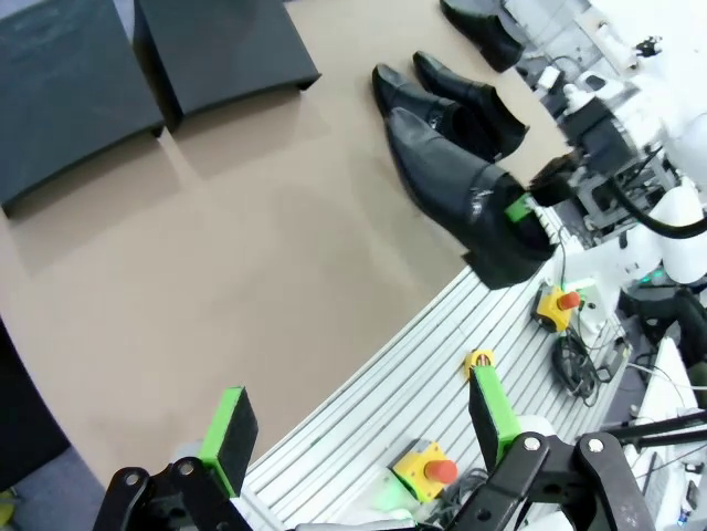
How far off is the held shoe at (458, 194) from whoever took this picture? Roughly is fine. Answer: 45 cm.
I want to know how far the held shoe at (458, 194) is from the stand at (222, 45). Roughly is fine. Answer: 36 cm.
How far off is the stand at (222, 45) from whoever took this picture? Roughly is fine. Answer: 45 cm.
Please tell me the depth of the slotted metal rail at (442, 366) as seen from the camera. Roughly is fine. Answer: 71 cm.
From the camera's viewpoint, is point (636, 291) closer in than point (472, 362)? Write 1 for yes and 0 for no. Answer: 0
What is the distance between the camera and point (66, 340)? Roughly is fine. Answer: 34 cm.
